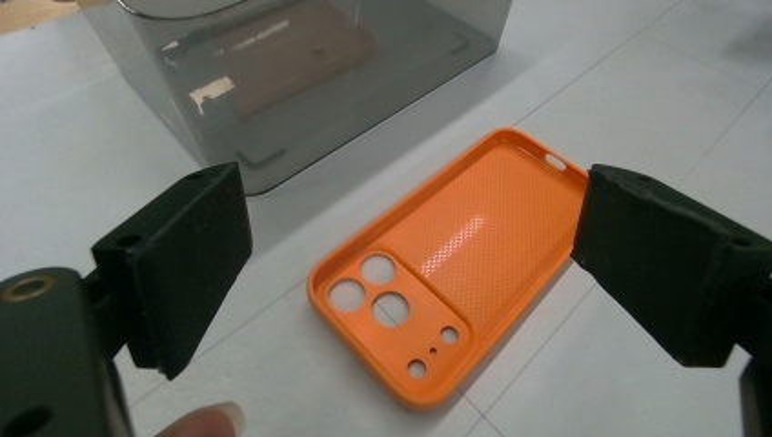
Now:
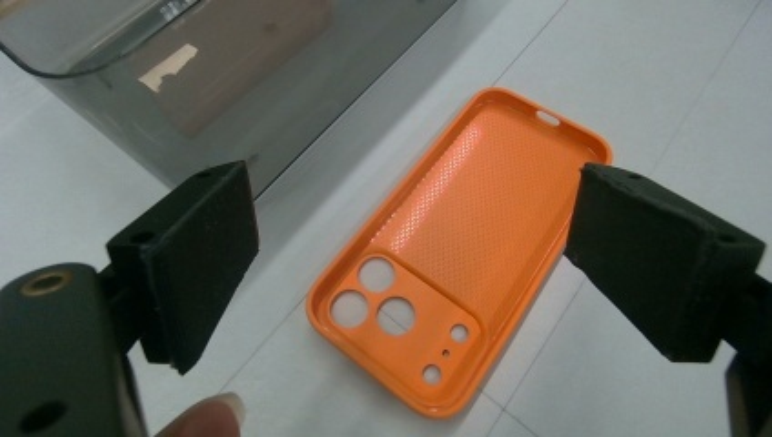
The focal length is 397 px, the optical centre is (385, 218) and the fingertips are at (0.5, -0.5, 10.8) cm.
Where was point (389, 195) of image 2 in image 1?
[399, 203]
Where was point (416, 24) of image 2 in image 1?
[447, 69]
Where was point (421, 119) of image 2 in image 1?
[439, 146]
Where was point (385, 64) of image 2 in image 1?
[414, 96]
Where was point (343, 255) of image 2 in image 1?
[346, 248]
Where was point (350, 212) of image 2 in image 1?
[361, 212]
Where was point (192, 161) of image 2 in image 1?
[235, 142]
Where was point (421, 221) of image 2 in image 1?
[427, 229]
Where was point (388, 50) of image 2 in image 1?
[419, 84]
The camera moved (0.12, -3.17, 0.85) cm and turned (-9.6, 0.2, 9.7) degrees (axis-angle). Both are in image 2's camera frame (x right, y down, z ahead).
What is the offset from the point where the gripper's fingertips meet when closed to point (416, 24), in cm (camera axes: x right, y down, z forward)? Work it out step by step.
In image 1: (447, 69)
Lens distortion: small
Without the rotation = (447, 69) rotated by (9.6, -0.2, -9.7) degrees = (417, -22)
Shift in y = -22 - 24 = -46 px
Pixels from centre = -22 - 218 = -240 px
Depth = (focal length * move down - pixels from centre * move ahead) / shift = (397 * (-3.17) - (-240) * 0.85) / (-46) = (-1258.49 - (-204)) / (-46) = -1054.49 / (-46) = 22.9 cm
Right of the camera = (x - centre x) * depth / focal length = (416 - 385) * 22.9 / 397 = 1.8 cm
Down from the camera = (y - centre y) * depth / focal length = (24 - 218) * 22.9 / 397 = -11.2 cm
From the fingertips = (right, down, depth) - fingertips = (1.8, -11.2, 22.9) - (0.5, -0.5, 10.8) = (1.3, -10.7, 12.1) cm
Would the fingertips close on that exact spot? no
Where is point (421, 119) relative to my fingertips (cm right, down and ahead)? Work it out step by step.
In image 1: (439, 146)
Lens distortion: small
Without the rotation = (439, 146) rotated by (9.6, -0.2, -9.7) degrees = (421, 66)
Shift in y = 66 - 119 = -53 px
Pixels from centre = 66 - 218 = -152 px
Depth = (focal length * move down - pixels from centre * move ahead) / shift = (397 * (-3.17) - (-152) * 0.85) / (-53) = (-1258.49 - (-129.2)) / (-53) = -1129.29 / (-53) = 21.3 cm
Right of the camera = (x - centre x) * depth / focal length = (421 - 385) * 21.3 / 397 = 1.9 cm
Down from the camera = (y - centre y) * depth / focal length = (119 - 218) * 21.3 / 397 = -5.3 cm
From the fingertips = (right, down, depth) - fingertips = (1.9, -5.3, 21.3) - (0.5, -0.5, 10.8) = (1.4, -4.8, 10.5) cm
Would the fingertips close on that exact spot? no
